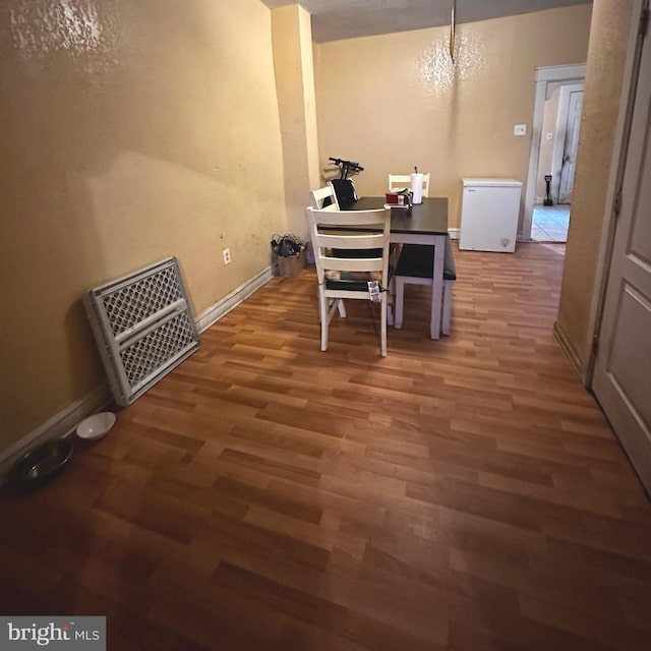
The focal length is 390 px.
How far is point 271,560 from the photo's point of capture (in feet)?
4.09

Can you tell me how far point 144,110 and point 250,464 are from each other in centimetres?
201

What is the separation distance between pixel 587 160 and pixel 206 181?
7.72ft

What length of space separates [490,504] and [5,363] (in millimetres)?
1964

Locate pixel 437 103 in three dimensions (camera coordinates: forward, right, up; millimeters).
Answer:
(4391, 1262, 2495)

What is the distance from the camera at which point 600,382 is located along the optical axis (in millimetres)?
1829

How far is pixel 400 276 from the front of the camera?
249cm

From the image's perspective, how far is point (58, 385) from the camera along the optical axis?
1819 mm

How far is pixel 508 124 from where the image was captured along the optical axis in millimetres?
4285

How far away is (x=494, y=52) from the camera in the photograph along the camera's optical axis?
407cm

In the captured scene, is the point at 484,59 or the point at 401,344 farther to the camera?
the point at 484,59

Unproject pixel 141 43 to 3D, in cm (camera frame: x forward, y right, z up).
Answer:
(214, -101, 155)

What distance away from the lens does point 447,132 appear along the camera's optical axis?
14.7 feet

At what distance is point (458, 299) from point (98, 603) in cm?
285

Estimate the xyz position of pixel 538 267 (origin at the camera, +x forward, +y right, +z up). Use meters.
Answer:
(3.85, 2.10, 0.58)

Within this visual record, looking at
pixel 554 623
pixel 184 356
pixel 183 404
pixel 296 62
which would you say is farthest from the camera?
pixel 296 62

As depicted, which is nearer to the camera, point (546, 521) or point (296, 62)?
point (546, 521)

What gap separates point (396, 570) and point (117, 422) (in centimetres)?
146

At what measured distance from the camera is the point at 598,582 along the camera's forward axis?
1.13 m

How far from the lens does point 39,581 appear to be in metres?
1.22

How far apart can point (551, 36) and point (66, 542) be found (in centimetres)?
543

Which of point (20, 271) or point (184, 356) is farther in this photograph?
point (184, 356)

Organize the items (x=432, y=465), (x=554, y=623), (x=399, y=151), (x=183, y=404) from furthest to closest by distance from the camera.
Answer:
(x=399, y=151)
(x=183, y=404)
(x=432, y=465)
(x=554, y=623)
